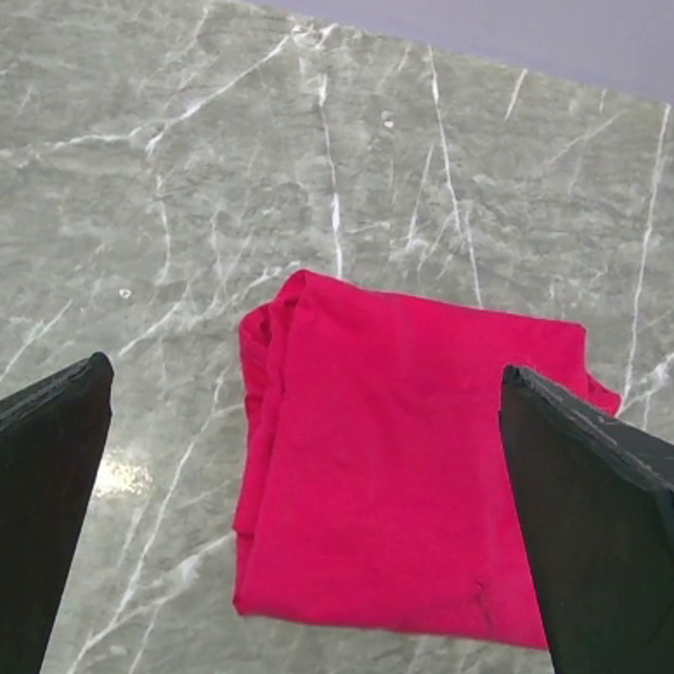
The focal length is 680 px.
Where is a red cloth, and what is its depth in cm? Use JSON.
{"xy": [376, 522], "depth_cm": 40.9}
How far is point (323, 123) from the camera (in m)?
0.538
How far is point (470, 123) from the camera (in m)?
0.573
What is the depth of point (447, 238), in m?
0.528
